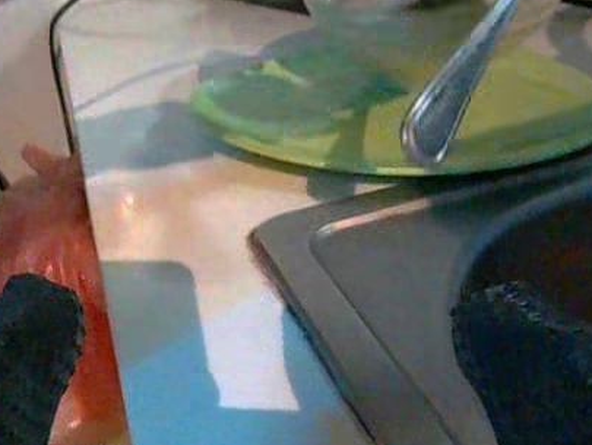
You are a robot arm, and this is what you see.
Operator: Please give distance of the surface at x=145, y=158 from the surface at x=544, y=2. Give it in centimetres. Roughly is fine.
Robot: roughly 23 centimeters
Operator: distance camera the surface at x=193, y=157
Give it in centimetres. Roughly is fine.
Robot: roughly 34 centimeters
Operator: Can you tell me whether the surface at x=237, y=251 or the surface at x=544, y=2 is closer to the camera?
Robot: the surface at x=237, y=251
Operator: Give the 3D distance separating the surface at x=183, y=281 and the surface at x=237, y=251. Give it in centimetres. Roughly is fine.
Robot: roughly 3 centimeters
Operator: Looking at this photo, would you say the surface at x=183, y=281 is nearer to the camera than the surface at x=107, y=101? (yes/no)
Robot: yes
